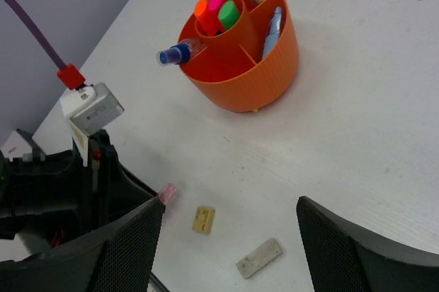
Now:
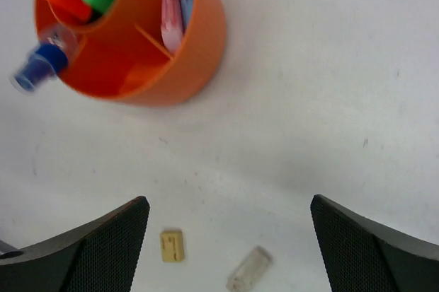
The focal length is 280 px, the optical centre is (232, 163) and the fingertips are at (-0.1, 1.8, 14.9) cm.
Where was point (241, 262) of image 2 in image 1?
[255, 248]
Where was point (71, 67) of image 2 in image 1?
[190, 62]
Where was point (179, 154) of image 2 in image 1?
[235, 151]
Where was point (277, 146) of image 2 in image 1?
[311, 160]
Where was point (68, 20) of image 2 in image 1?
[202, 32]
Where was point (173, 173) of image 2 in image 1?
[224, 164]
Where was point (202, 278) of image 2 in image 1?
[218, 253]
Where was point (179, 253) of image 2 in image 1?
[207, 226]
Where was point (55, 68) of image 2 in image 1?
[181, 59]
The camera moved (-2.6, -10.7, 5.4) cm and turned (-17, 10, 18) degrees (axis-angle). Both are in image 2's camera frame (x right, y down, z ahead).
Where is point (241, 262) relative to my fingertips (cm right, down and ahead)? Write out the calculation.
Same point in image 1: (255, 248)
Lens distortion: small
Without the rotation = (255, 248) rotated by (17, -10, -18) degrees = (218, 160)
Disparity in y = 160 - 262 = -102 px
Pixels from centre = 160 - 163 = -3 px
Depth = (focal length * move down - pixels from centre * move ahead) / disparity = (280 * (-10.7) - (-3) * 5.4) / (-102) = (-2996 - (-16.2)) / (-102) = -2979.8 / (-102) = 29.2 cm
Right of the camera = (x - centre x) * depth / focal length = (241 - 232) * 29.2 / 280 = 0.9 cm
Down from the camera = (y - centre y) * depth / focal length = (262 - 163) * 29.2 / 280 = 10.3 cm
Offset = (right, down, depth) - fingertips = (0.9, 10.3, 29.2) - (-0.1, 1.8, 14.9) = (1.0, 8.5, 14.3) cm
If I closed now, would that point be between the fingertips? no
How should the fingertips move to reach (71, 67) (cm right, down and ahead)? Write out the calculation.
Same point in image 1: (190, 62)
Lens distortion: small
Without the rotation = (190, 62) rotated by (17, -10, -18) degrees = (75, -23)
Disparity in y = -23 - 67 = -90 px
Pixels from centre = -23 - 163 = -186 px
Depth = (focal length * move down - pixels from centre * move ahead) / disparity = (280 * (-10.7) - (-186) * 5.4) / (-90) = (-2996 - (-1004.4)) / (-90) = -1991.6 / (-90) = 22.1 cm
Right of the camera ~ -12.8 cm
Down from the camera ~ -7.7 cm
Offset = (right, down, depth) - fingertips = (-12.8, -7.7, 22.1) - (-0.1, 1.8, 14.9) = (-12.7, -9.5, 7.2) cm
If I closed now, would that point be between the fingertips? no
